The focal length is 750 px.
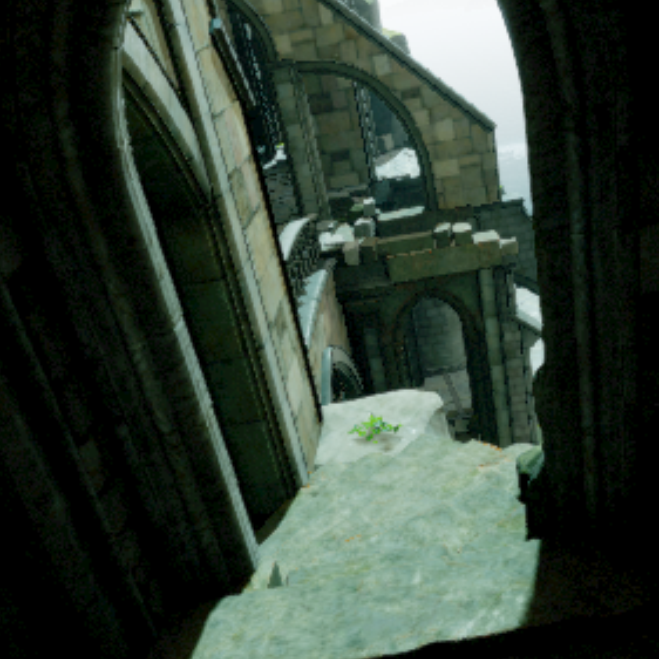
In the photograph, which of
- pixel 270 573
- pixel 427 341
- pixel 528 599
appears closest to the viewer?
pixel 528 599

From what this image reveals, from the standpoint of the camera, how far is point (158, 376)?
16.8 feet

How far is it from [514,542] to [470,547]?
357 mm

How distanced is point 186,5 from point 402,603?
6722 mm

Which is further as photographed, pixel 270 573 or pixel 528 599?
pixel 270 573

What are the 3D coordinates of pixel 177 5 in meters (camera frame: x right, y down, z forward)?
(-1.46, -3.16, 7.91)

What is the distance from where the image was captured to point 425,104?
2257 centimetres

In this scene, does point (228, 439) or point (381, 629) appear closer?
point (381, 629)

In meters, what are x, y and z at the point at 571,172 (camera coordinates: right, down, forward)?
(1.36, -0.86, 4.18)

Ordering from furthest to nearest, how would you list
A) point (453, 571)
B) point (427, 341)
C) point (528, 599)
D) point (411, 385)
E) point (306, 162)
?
1. point (427, 341)
2. point (411, 385)
3. point (306, 162)
4. point (453, 571)
5. point (528, 599)

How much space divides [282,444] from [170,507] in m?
4.21

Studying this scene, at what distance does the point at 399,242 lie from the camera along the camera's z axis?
20.1 m

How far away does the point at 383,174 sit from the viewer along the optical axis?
28680mm

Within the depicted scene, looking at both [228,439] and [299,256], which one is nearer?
[228,439]

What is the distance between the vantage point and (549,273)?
4.62 metres

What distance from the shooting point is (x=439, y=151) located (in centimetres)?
2304

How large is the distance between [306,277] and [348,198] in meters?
9.49

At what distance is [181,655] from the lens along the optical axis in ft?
16.3

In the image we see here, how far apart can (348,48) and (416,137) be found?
10.2 ft

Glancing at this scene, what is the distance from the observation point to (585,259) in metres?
4.35

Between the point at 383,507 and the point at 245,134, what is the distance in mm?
5315

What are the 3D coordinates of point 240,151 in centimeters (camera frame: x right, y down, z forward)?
(-108, -222, 989)

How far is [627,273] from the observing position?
427 centimetres
